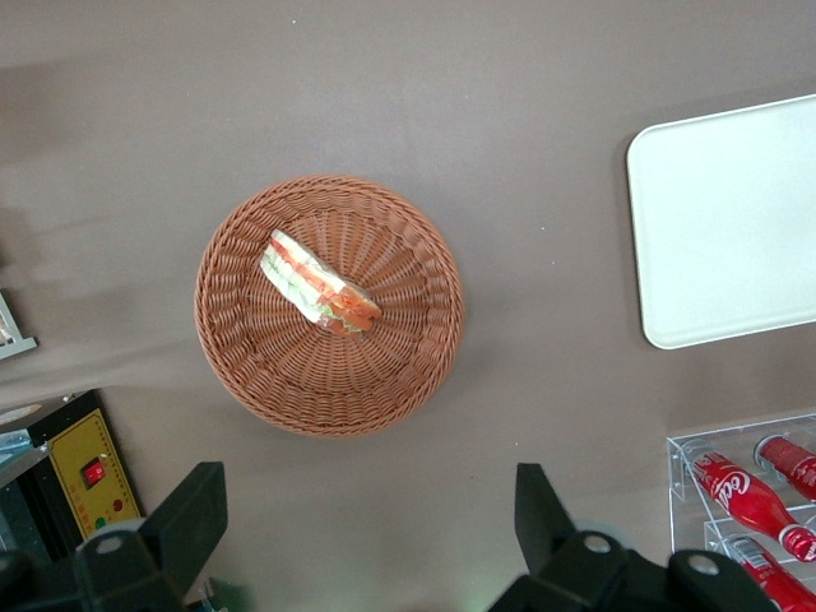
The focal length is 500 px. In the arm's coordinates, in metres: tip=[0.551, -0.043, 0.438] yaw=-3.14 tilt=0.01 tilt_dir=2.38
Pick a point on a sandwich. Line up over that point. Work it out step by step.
Sandwich: pixel (320, 283)
Spot straight below the gripper: (395, 294)
Error right in the picture ≈ -0.069 m
Error up in the picture ≈ 0.025 m
Picture right, in the arm's axes = (cos(yaw), sin(yaw)) = (cos(-3.14), sin(-3.14)) = (-1.000, -0.002)
Picture up, in the arm's axes = (-sin(yaw), cos(yaw)) = (0.002, -1.000)
Move = error right · picture right + error up · picture up = -0.069 · (-1.000, -0.002) + 0.025 · (0.002, -1.000) = (0.069, -0.025) m
New position = tip + move = (0.551, -0.043) + (0.069, -0.025) = (0.620, -0.068) m
Length of the move = √(0.069² + (-0.025)²) = 0.073 m
Already lined up (within 0.02 m)? 0.073 ≥ 0.02, so no
